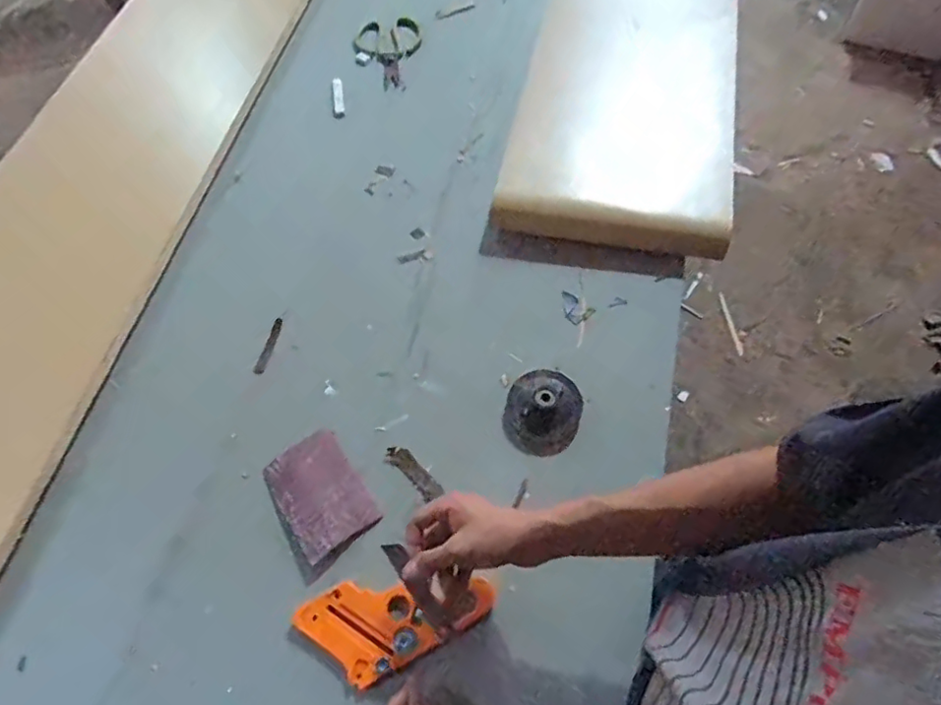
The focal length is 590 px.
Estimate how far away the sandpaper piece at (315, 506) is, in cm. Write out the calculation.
Opposite edges: (288, 447), (347, 540)
True size ≈ 11.7 cm
Size in the image = √((347 − 288)² + (540 − 447)²) = 110 px
Distance from the camera = focal length × true size ÷ size in the image = 590 × 11.7 ÷ 110 = 62.8 cm
